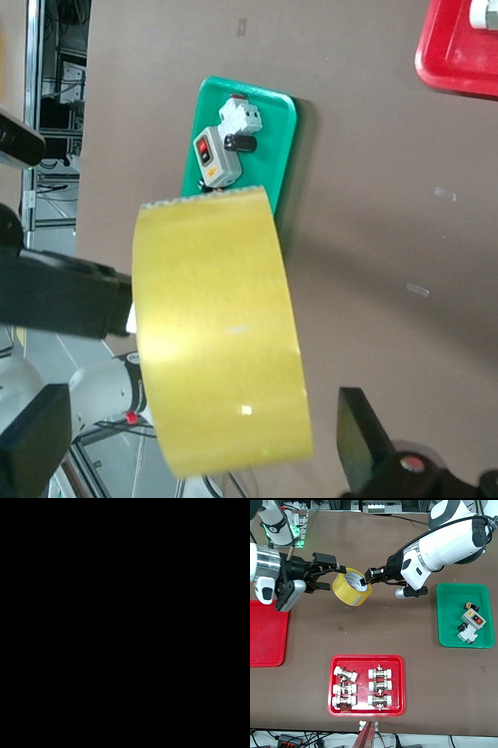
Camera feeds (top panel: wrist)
The displacement from the fingertips to the tape at column 218, row 324 in the end-effector frame is 0.004 m to the right, 0.031 m up and 0.013 m back.
